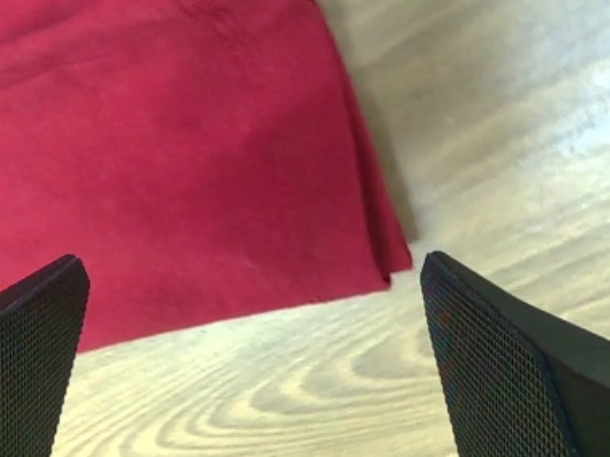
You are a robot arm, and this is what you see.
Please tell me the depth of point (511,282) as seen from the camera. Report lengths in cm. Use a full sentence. The camera is separated from point (511,282) by 19.4 centimetres.
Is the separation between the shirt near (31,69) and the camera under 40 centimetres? Yep
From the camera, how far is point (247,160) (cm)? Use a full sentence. Point (247,160) lies at roughly 19.1 centimetres from the camera.
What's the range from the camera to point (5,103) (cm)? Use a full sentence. Seen from the camera, point (5,103) lies at a depth of 19.7 centimetres.
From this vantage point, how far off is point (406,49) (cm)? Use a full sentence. Looking through the camera, point (406,49) is about 17.0 centimetres away.
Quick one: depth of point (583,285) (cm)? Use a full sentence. Point (583,285) is at a depth of 19.0 centimetres.
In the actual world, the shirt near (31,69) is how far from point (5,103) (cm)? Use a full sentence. A string stretched from the shirt near (31,69) to point (5,103) would measure 1.6 centimetres.
